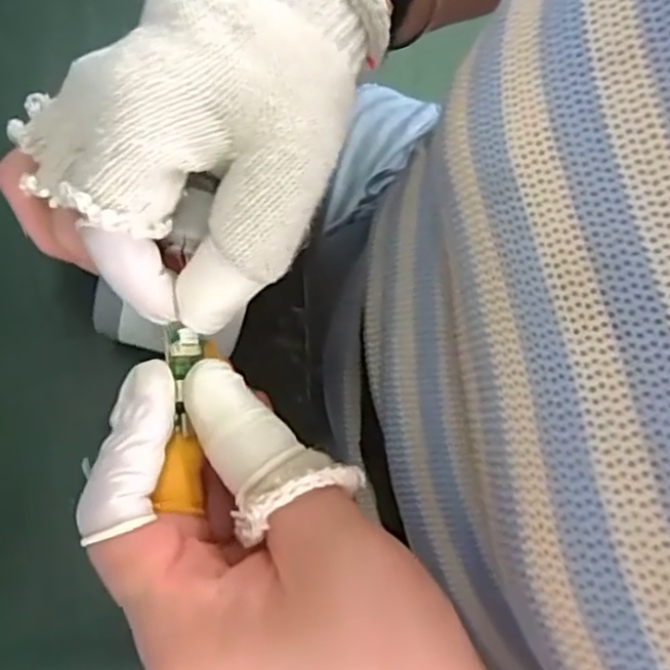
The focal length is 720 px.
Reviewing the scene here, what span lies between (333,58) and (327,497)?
127 mm

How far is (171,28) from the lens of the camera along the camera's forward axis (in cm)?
19.7

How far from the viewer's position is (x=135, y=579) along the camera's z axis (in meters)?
0.187

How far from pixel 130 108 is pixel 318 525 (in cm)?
12.2

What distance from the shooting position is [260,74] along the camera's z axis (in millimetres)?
200

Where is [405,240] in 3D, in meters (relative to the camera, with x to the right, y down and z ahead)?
(0.029, -0.044, 0.324)

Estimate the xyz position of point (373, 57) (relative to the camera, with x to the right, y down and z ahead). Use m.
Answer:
(0.013, -0.096, 0.241)

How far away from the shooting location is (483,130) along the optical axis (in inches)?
8.68

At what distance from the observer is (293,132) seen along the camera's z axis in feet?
0.671

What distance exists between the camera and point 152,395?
20.7 cm

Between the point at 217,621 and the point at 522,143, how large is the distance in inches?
5.92

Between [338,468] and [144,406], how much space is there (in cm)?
5.6

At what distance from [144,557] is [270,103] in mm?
127

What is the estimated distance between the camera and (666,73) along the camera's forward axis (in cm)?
19.2

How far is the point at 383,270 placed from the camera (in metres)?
0.334

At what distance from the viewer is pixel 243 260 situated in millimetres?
206

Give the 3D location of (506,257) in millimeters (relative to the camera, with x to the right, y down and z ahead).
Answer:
(48, -24, 217)
